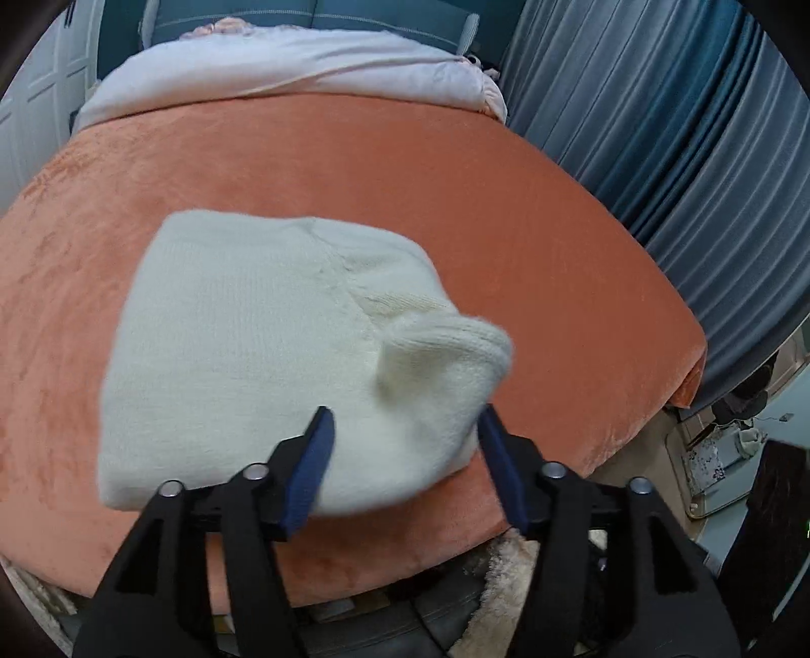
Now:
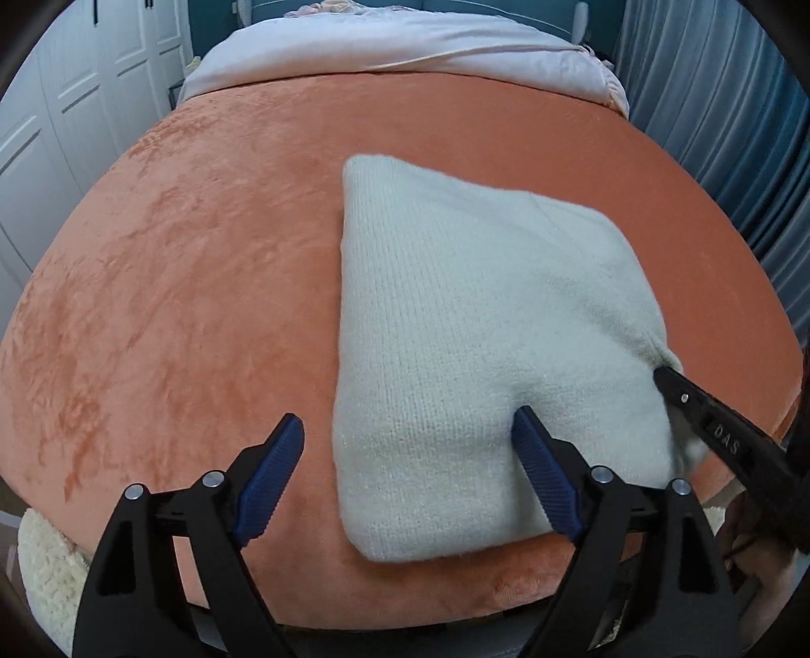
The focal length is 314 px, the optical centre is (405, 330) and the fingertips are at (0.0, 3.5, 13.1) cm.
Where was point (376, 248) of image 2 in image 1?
[145, 294]
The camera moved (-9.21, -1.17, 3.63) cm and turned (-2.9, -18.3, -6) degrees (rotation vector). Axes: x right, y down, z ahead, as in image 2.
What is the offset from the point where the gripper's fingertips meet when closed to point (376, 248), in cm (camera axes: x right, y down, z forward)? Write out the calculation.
In image 1: (145, 294)
Lens distortion: too large to triangulate
Depth ≈ 17.6 cm
Right of the camera = (x − centre x) × depth ÷ focal length = (376 − 405) × 17.6 ÷ 314 = -1.6 cm
Down from the camera = (y − centre y) × depth ÷ focal length = (248 − 330) × 17.6 ÷ 314 = -4.6 cm
Offset = (right, down, depth) − fingertips = (-1.6, -4.6, 17.6) − (0.0, 3.5, 13.1) = (-1.6, -8.1, 4.5) cm
If I closed now, would that point be between the fingertips? no
